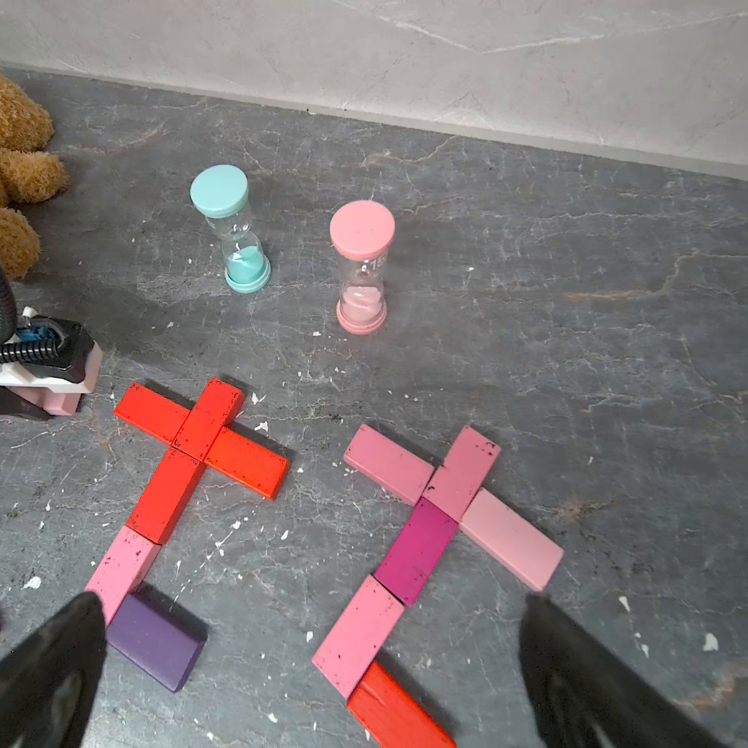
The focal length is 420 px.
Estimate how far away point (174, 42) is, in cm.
52.3
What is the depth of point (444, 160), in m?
0.435
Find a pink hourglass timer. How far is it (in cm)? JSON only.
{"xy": [362, 222], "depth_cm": 28.5}
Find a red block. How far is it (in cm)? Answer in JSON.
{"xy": [159, 510], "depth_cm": 30.4}
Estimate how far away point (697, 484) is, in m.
0.287
